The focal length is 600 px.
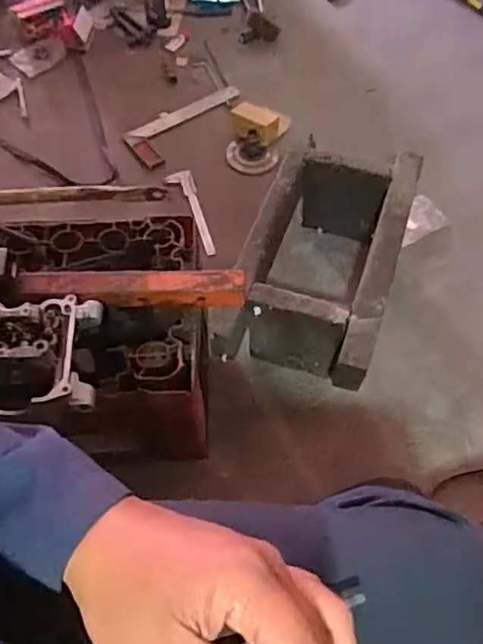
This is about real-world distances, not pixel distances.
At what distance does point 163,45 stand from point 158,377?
117.6 cm

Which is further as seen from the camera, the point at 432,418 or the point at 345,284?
the point at 345,284

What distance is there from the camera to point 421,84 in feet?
5.008

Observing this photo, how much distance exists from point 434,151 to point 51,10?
3.506 feet

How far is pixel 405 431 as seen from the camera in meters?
1.048

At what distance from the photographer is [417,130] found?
5.226 feet

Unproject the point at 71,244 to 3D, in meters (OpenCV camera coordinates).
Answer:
(-0.248, -0.115, 0.917)

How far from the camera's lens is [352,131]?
162.0 centimetres

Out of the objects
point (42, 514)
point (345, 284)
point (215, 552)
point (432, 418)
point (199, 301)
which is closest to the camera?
point (215, 552)

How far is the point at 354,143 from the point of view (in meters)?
1.631

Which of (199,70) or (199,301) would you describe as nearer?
(199,301)

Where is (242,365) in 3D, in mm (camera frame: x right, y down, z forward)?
(3, 80, 1107)

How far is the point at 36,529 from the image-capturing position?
11.63 inches

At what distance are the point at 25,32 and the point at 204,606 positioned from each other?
1726 millimetres

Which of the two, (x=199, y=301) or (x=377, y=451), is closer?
(x=199, y=301)

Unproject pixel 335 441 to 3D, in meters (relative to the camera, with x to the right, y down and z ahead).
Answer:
(0.172, 0.217, 1.085)

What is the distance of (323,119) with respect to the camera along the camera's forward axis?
1.613 metres

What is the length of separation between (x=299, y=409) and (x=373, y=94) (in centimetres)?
91.9

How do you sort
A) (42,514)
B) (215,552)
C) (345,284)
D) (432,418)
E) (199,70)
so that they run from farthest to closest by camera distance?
1. (199,70)
2. (345,284)
3. (432,418)
4. (42,514)
5. (215,552)

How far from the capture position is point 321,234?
128.6 cm

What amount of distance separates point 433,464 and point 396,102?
0.992 m

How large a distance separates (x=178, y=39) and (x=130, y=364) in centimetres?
114.9

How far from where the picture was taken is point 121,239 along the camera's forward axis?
35.76 inches
